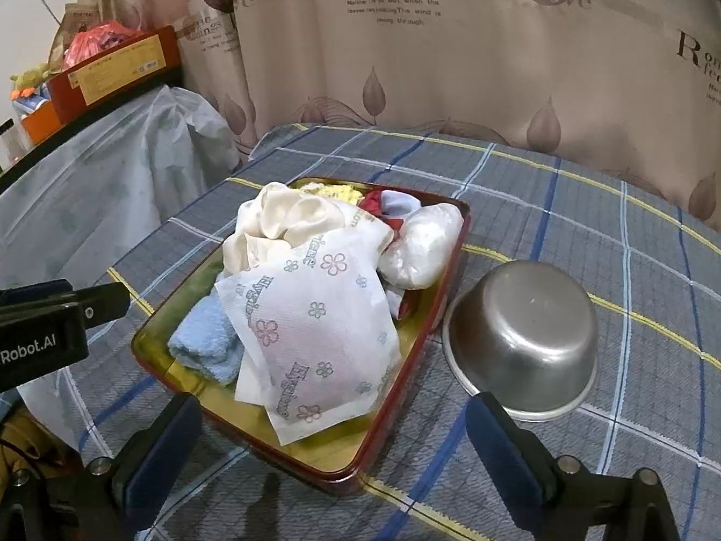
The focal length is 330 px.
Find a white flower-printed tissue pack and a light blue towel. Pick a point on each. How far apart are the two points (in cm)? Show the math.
White flower-printed tissue pack: at (310, 318), depth ≈ 16.5 cm
Light blue towel: at (206, 343), depth ≈ 20.8 cm
Gap across the image ≈ 7.6 cm
Depth gap = 20.8 - 16.5 = 4.3 cm
Distance = √(gap across the image² + depth gap²) = √(7.6² + 4.3²) = 8.7 cm
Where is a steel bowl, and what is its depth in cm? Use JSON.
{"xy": [522, 335], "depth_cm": 17.0}
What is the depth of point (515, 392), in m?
0.18
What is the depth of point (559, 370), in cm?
16.0
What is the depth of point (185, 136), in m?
0.70
